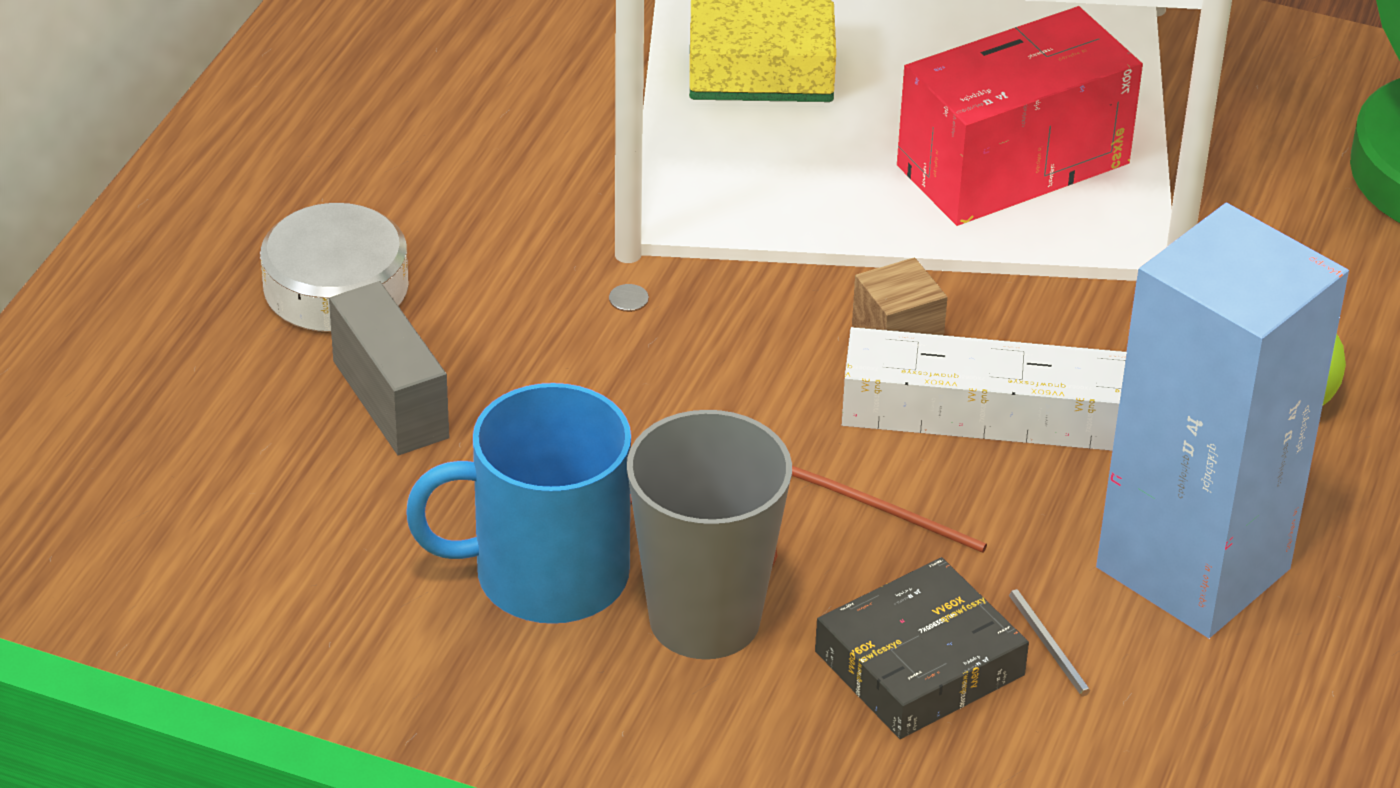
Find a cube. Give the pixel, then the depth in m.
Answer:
(899, 300), 1.917 m

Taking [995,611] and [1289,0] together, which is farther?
[1289,0]

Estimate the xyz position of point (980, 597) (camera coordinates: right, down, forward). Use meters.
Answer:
(0.148, 0.107, 1.760)

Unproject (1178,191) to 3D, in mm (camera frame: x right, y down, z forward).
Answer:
(278, -118, 1943)

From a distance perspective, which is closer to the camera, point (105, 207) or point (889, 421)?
point (889, 421)

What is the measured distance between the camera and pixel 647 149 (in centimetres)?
206.6

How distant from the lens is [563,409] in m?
1.780

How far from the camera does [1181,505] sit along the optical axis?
1.739 metres

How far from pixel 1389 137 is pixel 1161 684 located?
463 mm

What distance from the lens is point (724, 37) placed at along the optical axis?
6.851ft

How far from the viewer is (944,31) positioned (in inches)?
85.17

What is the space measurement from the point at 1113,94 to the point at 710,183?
0.250 meters

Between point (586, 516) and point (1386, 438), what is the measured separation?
480 mm

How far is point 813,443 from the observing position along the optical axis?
6.183 feet

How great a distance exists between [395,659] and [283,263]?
293 mm

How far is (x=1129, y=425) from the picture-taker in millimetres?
1737

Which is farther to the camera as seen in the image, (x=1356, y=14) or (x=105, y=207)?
(x=1356, y=14)

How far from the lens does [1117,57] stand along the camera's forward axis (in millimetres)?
2015
